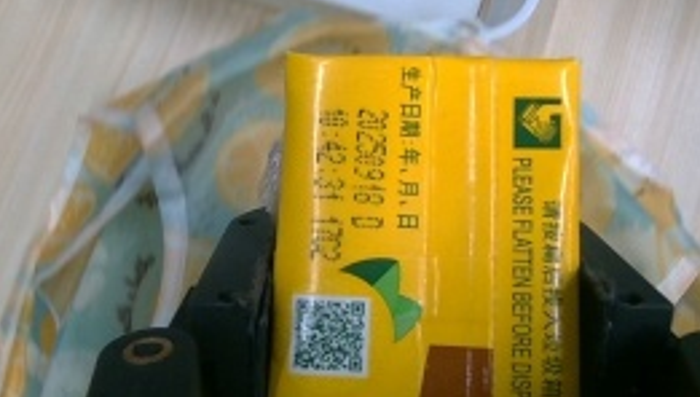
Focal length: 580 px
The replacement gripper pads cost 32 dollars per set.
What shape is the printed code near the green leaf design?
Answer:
Square
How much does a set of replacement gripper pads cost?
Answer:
32 dollars
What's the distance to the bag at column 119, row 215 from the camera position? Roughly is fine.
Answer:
19 cm
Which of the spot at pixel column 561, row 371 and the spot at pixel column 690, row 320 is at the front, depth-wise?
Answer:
The spot at pixel column 561, row 371
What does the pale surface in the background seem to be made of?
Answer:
Wood, or something wood-like
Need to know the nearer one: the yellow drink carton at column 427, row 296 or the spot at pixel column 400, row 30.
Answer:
The yellow drink carton at column 427, row 296
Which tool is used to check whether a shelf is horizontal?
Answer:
A spirit level
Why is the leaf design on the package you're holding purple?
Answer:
It isn't purple; it's green.
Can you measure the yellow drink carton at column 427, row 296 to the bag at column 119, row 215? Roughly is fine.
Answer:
15 cm
